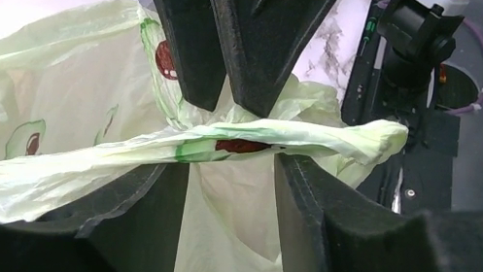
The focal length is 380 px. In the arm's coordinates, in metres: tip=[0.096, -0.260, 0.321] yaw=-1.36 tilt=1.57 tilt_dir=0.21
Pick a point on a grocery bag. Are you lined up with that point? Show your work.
Grocery bag: pixel (54, 108)
Spot straight below the gripper: (234, 146)
Error right in the image ≈ -0.105 m
Error up in the image ≈ 0.050 m
Image right, in the arm's axes = (cos(yaw), sin(yaw)) = (cos(-1.36), sin(-1.36)) = (0.209, -0.978)
Image up, in the arm's axes = (-sin(yaw), cos(yaw)) = (0.978, 0.209)
Move = error right * image right + error up * image up = -0.105 * (0.209, -0.978) + 0.050 * (0.978, 0.209) = (0.027, 0.113) m
New position = tip + move = (0.096, -0.260) + (0.027, 0.113) = (0.123, -0.147) m
Distance to move = sqrt(0.027^2 + 0.113^2) = 0.116 m
Lined up (within 0.02 m)? 0.116 >= 0.02, so no
